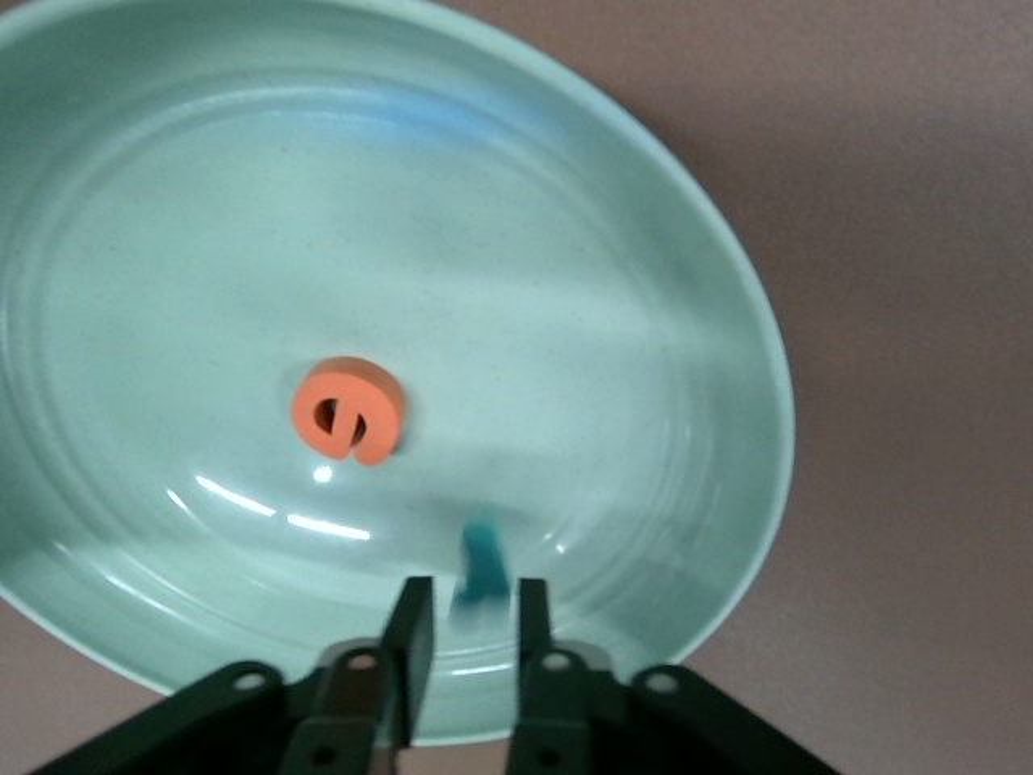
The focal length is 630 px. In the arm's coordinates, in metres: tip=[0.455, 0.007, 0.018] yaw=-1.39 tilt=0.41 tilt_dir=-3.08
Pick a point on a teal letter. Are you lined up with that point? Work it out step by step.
Teal letter: at (481, 565)
Spot straight below the gripper: (484, 572)
Offset right in the image ≈ -0.002 m
Offset up in the image ≈ 0.002 m
Image right, in the arm's axes = (cos(yaw), sin(yaw)) = (cos(-1.39), sin(-1.39)) = (0.180, -0.984)
Image up, in the arm's axes = (-sin(yaw), cos(yaw)) = (0.984, 0.180)
Move = offset right × image right + offset up × image up = -0.002 × (0.180, -0.984) + 0.002 × (0.984, 0.180) = (0.002, 0.002) m
Goal = tip + move = (0.455, 0.007) + (0.002, 0.002) = (0.457, 0.009) m
Distance to move = √(0.002² + 0.002²) = 0.003 m
Lined up (within 0.02 m)? 0.003 < 0.02, so yes
